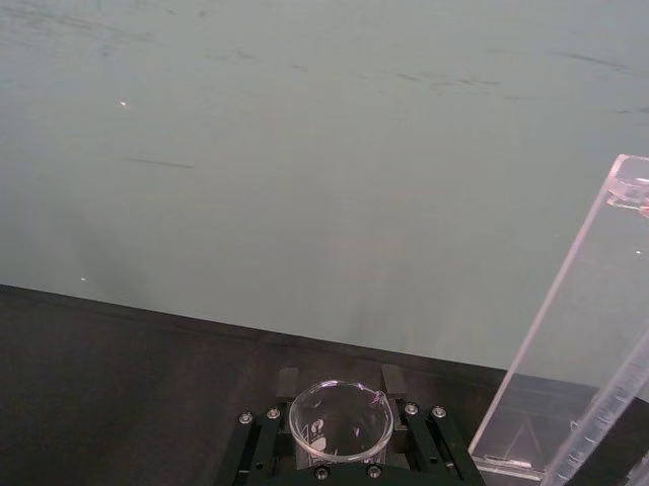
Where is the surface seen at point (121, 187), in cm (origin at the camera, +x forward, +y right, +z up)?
(67.2, -34.1, 9.5)

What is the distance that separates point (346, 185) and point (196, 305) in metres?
0.40

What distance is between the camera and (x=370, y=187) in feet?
2.05

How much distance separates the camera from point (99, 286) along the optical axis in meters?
0.80

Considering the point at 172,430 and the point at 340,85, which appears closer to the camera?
the point at 172,430

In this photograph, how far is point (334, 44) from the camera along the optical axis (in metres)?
0.52

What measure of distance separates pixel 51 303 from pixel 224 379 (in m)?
0.16

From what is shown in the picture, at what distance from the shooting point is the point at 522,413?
21.3cm

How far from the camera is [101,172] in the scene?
26.02 inches

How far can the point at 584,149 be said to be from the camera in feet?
1.79

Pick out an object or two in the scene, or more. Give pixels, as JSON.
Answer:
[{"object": "tall acrylic stand", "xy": [563, 345]}]

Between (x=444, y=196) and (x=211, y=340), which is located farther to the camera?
(x=444, y=196)

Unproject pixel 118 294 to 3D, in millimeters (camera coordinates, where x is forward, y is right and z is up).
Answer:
(805, -415, -102)

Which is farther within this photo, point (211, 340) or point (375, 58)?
point (375, 58)

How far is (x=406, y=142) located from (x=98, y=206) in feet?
1.75

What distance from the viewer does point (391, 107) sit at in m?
0.55

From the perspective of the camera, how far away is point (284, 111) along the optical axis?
0.58m

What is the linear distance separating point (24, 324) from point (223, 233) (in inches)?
16.69
